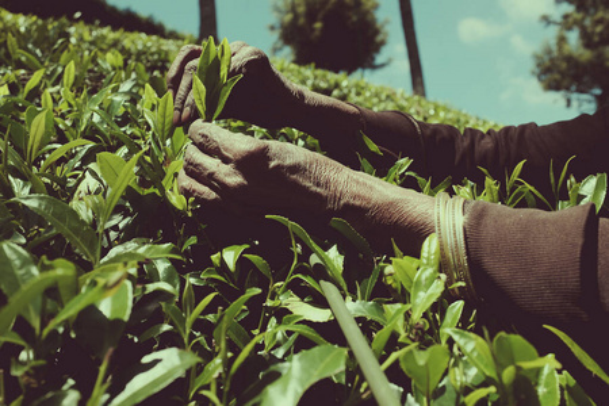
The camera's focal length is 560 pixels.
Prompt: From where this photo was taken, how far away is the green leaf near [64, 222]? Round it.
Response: 30 cm.

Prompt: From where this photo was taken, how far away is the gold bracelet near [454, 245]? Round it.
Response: 36 cm.

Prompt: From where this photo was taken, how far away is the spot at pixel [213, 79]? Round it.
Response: 41 cm.

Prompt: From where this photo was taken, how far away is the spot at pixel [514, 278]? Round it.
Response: 35 cm.

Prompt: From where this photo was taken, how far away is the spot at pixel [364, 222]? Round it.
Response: 39 cm.

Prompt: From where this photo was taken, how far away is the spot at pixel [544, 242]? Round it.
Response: 35 cm.

